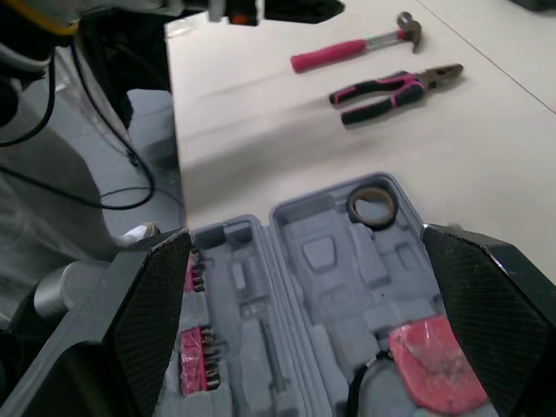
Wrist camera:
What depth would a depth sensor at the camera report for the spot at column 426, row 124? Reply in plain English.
The depth of the spot at column 426, row 124 is 36.1 cm.

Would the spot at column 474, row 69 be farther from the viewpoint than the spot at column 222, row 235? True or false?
true

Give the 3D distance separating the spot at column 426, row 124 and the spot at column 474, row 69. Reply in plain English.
The distance from the spot at column 426, row 124 to the spot at column 474, row 69 is 11.0 cm.

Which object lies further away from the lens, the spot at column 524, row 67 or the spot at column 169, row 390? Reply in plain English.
Out of the spot at column 524, row 67 and the spot at column 169, row 390, the one further from the camera is the spot at column 524, row 67.

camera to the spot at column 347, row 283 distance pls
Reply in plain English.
The spot at column 347, row 283 has a depth from the camera of 27.2 cm.

